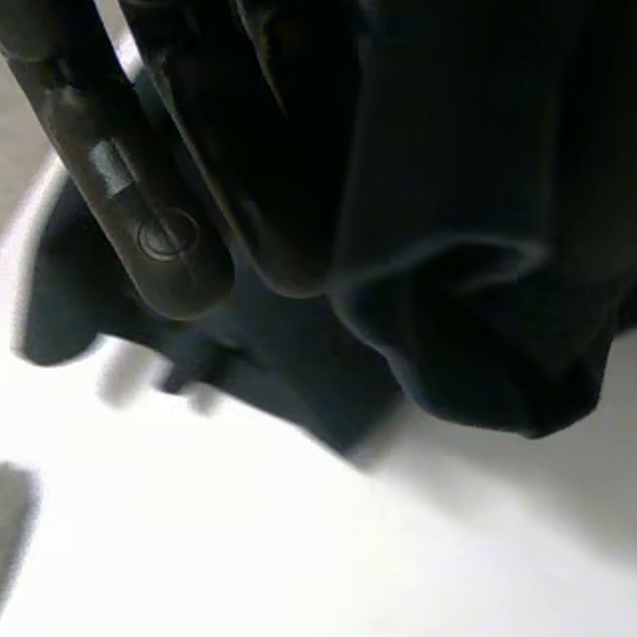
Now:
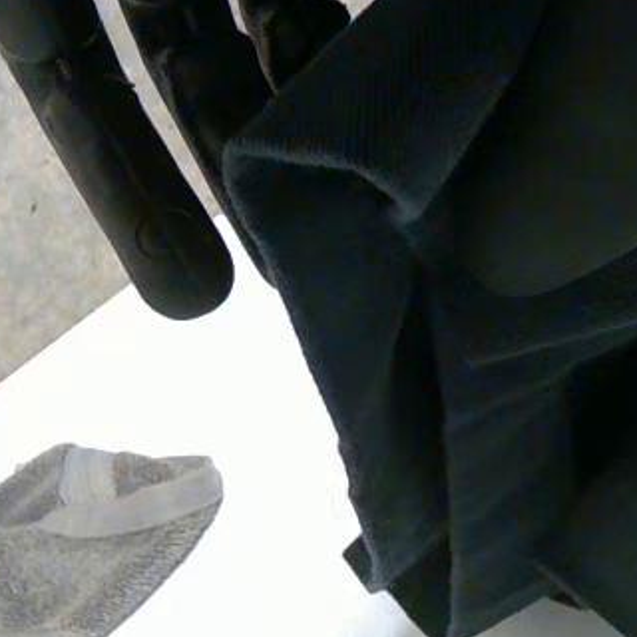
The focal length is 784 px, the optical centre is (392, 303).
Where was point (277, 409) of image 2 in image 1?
[73, 379]
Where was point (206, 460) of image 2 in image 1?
[5, 468]
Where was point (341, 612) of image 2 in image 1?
[136, 581]
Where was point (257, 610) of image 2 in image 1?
[67, 613]
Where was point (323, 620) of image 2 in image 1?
[121, 598]
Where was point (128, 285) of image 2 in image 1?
out of view
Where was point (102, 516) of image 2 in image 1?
out of view
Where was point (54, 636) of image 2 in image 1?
out of view
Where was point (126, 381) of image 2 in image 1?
out of view
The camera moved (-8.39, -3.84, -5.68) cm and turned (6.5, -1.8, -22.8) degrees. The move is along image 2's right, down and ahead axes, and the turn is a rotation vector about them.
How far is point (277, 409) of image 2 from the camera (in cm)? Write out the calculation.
Same point in image 1: (73, 379)
Lens distortion: small
With the camera's turn undone = (73, 379) rotated by (-6.5, 1.8, 22.8) degrees = (76, 341)
Shift in x = 76 - 277 = -201 px
Pixels from centre = 76 - 392 = -316 px
Depth = (focal length * move right - pixels from centre * move ahead) / shift = (784 * (-8.39) - (-316) * (-5.68)) / (-201) = (-6577.76 - 1794.88) / (-201) = -8372.64 / (-201) = 41.7 cm
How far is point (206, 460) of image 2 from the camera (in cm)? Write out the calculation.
Same point in image 1: (5, 468)
Lens distortion: small
With the camera's turn undone = (5, 468) rotated by (-6.5, 1.8, 22.8) degrees = (-23, 397)
Shift in x = -23 - 206 = -229 px
Pixels from centre = -23 - 392 = -415 px
Depth = (focal length * move right - pixels from centre * move ahead) / shift = (784 * (-8.39) - (-415) * (-5.68)) / (-229) = (-6577.76 - 2357.2) / (-229) = -8934.96 / (-229) = 39.0 cm
